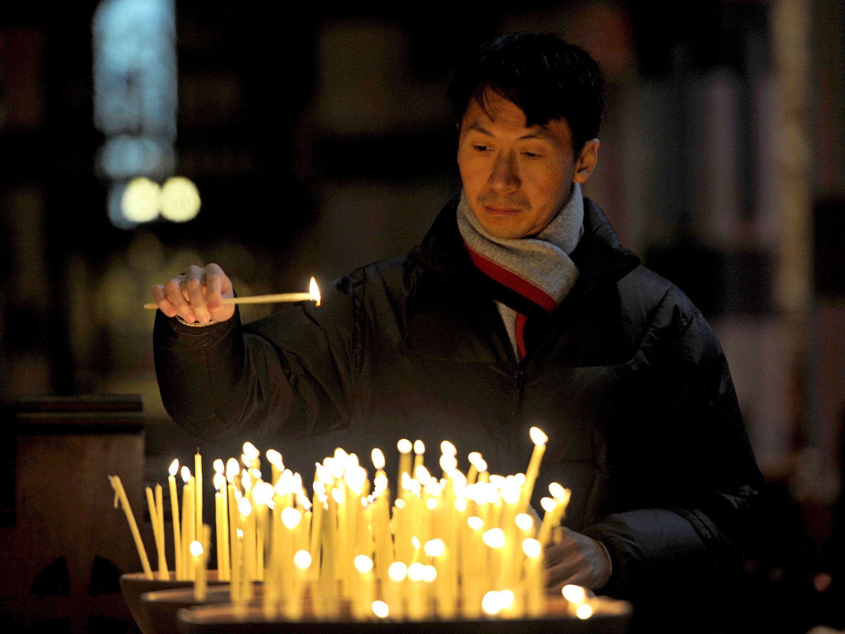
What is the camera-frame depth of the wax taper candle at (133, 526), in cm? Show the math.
Opposite edges: (110, 475), (149, 579)
Real size parallel to the image plane ~ 12.6 cm
Size in pixels = sqrt((149 - 110)**2 + (579 - 475)**2) = 111 px
Focal length ~ 4640 px
Depth = focal length * real size / size in pixels = 4640 * 12.6 / 111 = 526.7 cm
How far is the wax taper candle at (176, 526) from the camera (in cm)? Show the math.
Opposite edges: (173, 460), (177, 579)
Real size parallel to the image plane ~ 13.5 cm
Size in pixels = sqrt((177 - 173)**2 + (579 - 460)**2) = 119 px
Depth = focal length * real size / size in pixels = 4640 * 13.5 / 119 = 526.4 cm
